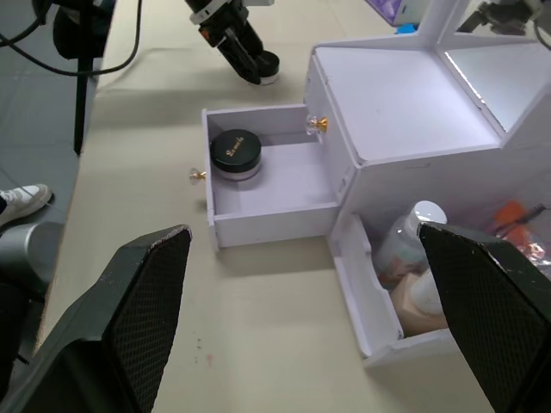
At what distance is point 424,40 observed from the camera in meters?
0.339

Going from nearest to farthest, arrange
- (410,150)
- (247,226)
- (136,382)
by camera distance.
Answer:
1. (136,382)
2. (410,150)
3. (247,226)

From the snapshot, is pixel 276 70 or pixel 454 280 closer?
pixel 454 280

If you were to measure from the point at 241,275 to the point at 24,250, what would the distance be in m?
0.290

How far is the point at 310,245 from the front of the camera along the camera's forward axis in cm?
33.4

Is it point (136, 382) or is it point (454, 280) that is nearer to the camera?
point (136, 382)

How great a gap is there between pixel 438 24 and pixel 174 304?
14.31 inches

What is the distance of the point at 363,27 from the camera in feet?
1.976

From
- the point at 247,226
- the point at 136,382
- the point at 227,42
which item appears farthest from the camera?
the point at 227,42

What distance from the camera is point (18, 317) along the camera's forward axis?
0.385 metres

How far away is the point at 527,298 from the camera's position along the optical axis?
6.1 cm

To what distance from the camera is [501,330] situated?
67 millimetres

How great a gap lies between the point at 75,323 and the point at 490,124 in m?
0.318

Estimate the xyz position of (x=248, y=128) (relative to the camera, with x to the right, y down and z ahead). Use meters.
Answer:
(-0.031, -0.082, 0.374)

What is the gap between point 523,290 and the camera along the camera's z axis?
0.207 feet

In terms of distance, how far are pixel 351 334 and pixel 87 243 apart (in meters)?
0.254

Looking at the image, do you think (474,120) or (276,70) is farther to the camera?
(276,70)

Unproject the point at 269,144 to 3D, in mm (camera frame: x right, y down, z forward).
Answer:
(-9, -67, 386)

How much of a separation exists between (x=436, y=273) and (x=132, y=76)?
0.480m

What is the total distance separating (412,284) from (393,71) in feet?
0.650

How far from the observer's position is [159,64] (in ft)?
1.574

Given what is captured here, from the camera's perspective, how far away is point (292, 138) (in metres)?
0.391

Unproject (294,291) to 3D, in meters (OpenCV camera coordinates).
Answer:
(0.016, 0.079, 0.305)
